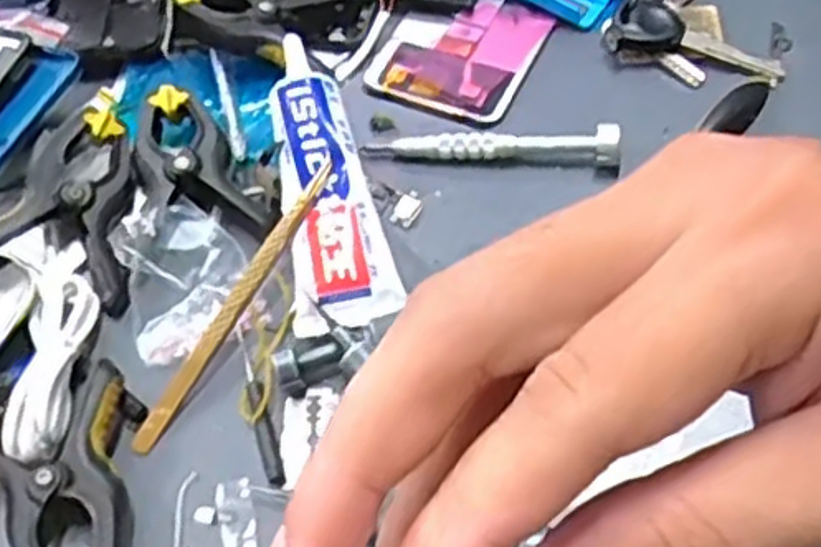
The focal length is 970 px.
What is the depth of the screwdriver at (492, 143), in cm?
42.4
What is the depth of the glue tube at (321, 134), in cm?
40.5
